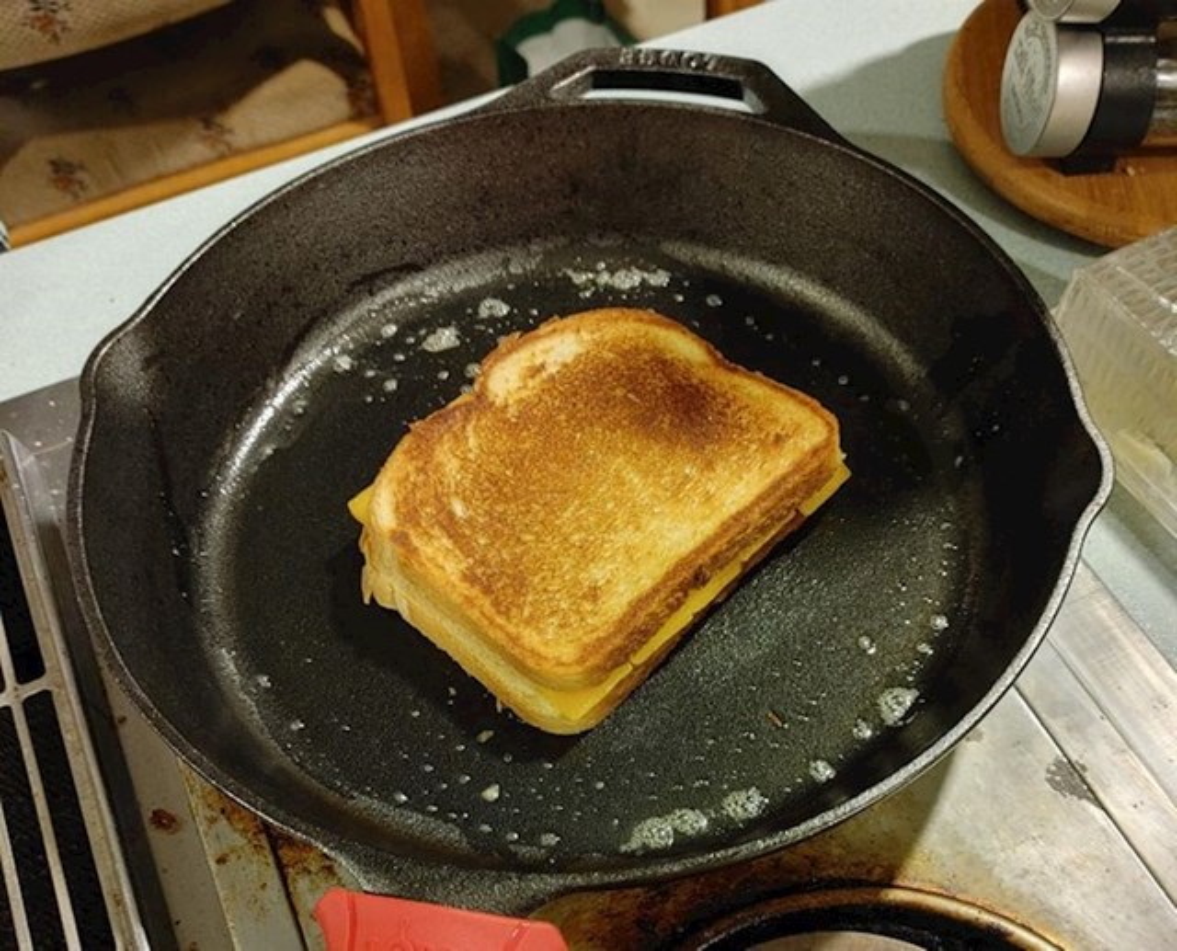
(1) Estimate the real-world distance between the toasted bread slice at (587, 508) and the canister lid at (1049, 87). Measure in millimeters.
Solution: 212
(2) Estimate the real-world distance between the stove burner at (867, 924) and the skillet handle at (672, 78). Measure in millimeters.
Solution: 283
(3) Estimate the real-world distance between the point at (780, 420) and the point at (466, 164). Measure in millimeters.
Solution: 144
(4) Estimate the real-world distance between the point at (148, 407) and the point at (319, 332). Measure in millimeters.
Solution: 74
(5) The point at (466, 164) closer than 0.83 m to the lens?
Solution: Yes.
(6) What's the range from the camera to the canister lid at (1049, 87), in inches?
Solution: 22.6
